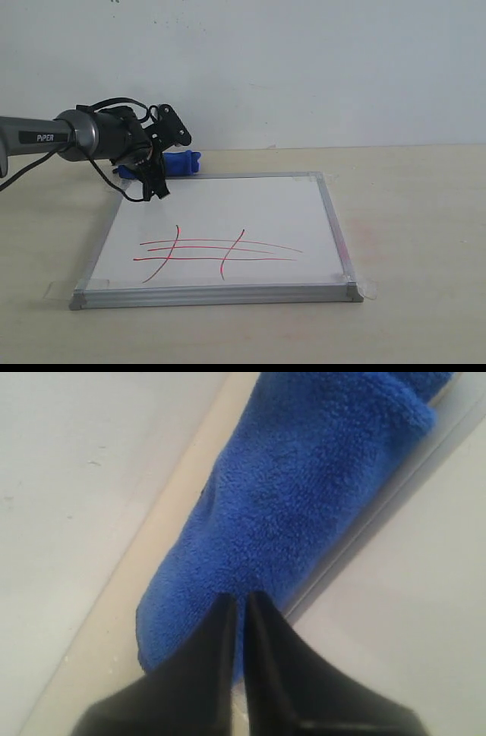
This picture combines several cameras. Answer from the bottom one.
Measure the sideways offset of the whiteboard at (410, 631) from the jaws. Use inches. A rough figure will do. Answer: right: 2 in
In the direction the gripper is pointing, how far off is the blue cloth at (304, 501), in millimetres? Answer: around 14 mm
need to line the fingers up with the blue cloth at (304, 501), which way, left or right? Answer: right
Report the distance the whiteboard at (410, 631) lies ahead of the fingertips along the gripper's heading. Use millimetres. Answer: around 9 mm
